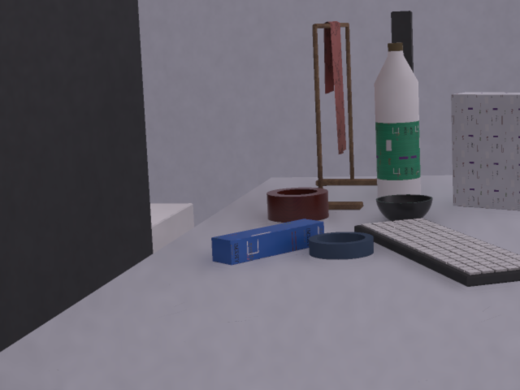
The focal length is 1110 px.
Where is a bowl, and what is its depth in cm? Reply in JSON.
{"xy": [404, 206], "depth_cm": 192.3}
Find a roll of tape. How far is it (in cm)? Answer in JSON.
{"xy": [341, 251], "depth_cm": 167.4}
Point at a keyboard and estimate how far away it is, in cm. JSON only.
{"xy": [446, 251], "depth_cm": 161.9}
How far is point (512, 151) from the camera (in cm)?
202.0
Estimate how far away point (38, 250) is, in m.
2.095
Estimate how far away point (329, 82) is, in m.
2.267
